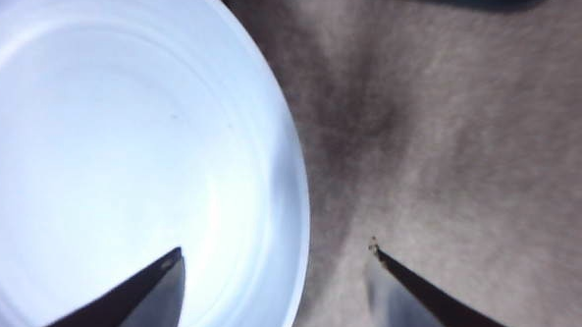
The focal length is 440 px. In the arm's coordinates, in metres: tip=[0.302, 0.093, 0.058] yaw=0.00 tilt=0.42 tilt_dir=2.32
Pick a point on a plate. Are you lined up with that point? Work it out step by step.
Plate: pixel (127, 133)
Where the gripper would land: (300, 257)
Gap right in the image: about -0.078 m
Gap up in the image: about 0.041 m
Image right, in the arm's axes = (cos(yaw), sin(yaw)) = (cos(0.00), sin(0.00)) = (1.000, 0.000)
Image up, in the arm's axes = (-sin(yaw), cos(yaw)) = (0.000, 1.000)
Move = gap right * image right + gap up * image up = -0.078 * (1.000, 0.000) + 0.041 * (0.000, 1.000) = (-0.078, 0.041) m
New position = tip + move = (0.302, 0.093) + (-0.078, 0.041) = (0.224, 0.134) m
Length of the move = sqrt((-0.078)^2 + 0.041^2) = 0.088 m
Lined up (within 0.02 m)? 0.088 >= 0.02, so no
